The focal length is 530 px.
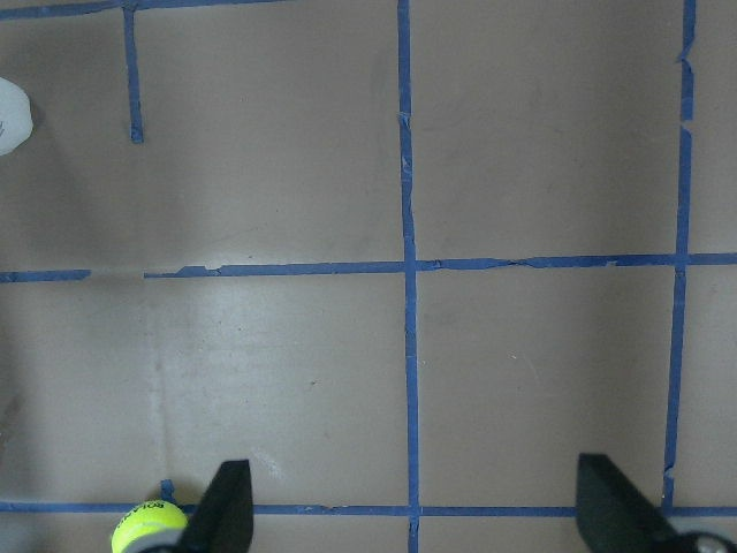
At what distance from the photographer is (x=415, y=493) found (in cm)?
51.7

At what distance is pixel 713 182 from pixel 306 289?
370 millimetres

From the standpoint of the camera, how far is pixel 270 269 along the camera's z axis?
49.4 cm

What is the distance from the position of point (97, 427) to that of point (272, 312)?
0.217 m

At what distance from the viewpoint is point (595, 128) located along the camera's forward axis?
18.04 inches

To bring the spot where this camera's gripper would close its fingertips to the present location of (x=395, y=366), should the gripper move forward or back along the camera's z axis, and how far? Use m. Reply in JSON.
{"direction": "forward", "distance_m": 0.340}

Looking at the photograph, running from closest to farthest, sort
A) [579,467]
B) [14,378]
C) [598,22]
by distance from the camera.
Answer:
1. [579,467]
2. [598,22]
3. [14,378]

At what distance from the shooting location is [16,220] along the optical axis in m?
0.503

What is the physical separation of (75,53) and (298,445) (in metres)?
0.417

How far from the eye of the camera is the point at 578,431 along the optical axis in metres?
0.497

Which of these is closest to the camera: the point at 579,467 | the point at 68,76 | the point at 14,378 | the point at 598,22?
the point at 579,467

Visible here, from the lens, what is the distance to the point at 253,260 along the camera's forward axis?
0.494 m

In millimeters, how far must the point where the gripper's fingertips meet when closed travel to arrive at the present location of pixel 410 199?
342

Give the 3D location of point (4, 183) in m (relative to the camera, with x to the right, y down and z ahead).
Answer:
(-0.351, -0.084, 0.499)

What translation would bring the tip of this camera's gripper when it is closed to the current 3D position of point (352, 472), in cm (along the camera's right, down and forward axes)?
(-3.3, 13.5, 35.8)

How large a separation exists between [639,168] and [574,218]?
0.069 metres

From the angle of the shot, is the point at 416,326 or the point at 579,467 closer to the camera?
the point at 579,467

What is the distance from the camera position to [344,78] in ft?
1.528

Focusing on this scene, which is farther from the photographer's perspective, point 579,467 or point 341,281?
point 341,281

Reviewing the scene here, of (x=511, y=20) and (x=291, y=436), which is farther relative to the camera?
(x=291, y=436)

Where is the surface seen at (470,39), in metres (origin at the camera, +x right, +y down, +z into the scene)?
(0.081, -0.199, 0.454)

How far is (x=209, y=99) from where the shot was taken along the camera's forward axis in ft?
1.561

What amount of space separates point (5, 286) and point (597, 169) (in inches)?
22.19

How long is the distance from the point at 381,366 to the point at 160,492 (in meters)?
0.260

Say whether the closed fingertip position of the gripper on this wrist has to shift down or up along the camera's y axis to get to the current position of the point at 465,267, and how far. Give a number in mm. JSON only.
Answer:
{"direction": "up", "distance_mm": 65}

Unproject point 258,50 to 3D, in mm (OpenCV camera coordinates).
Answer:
(-103, -196, 467)

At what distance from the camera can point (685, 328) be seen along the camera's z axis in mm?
477
